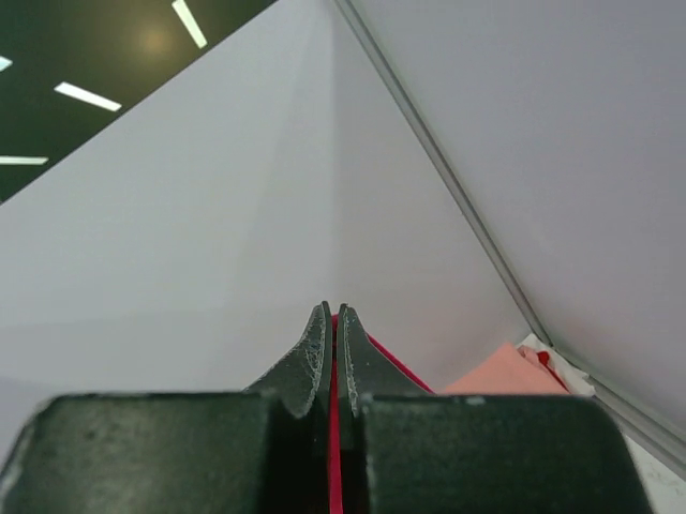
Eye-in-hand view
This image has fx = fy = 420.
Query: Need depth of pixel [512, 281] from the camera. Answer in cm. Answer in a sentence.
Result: In camera coordinates, pixel [512, 281] has a depth of 94.8 cm.
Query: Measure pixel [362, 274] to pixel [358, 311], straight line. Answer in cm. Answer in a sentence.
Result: distance from pixel [362, 274] to pixel [358, 311] is roughly 8.5 cm
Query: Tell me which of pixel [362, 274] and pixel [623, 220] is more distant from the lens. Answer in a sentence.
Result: Between pixel [362, 274] and pixel [623, 220], the greater distance from the camera belongs to pixel [362, 274].
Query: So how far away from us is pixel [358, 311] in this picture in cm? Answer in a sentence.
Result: Measured from the camera, pixel [358, 311] is 93.9 cm away.
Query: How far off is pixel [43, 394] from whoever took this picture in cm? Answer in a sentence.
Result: The depth of pixel [43, 394] is 88.5 cm.
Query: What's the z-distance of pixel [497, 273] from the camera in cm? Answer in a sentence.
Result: Along the camera's viewing axis, pixel [497, 273] is 96.1 cm out.
